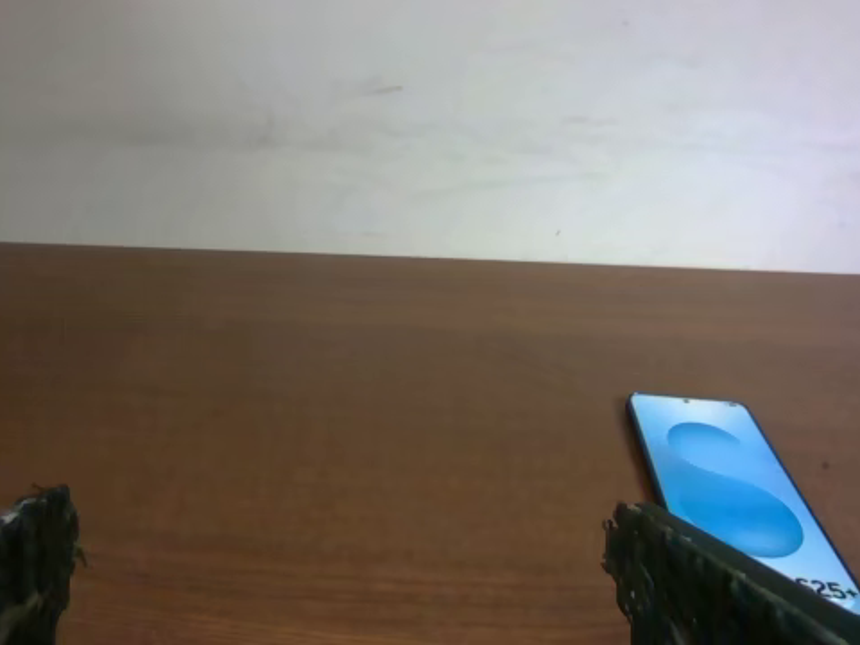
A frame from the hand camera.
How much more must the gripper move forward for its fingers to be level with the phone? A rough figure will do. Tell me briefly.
About 0.18 m along the axis.
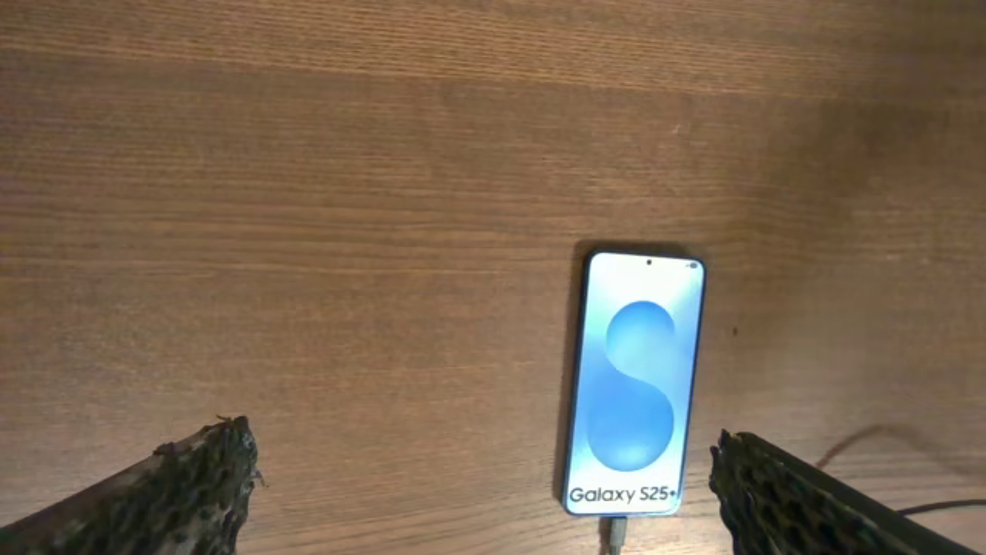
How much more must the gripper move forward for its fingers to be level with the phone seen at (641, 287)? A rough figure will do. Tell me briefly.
About 0.19 m along the axis.
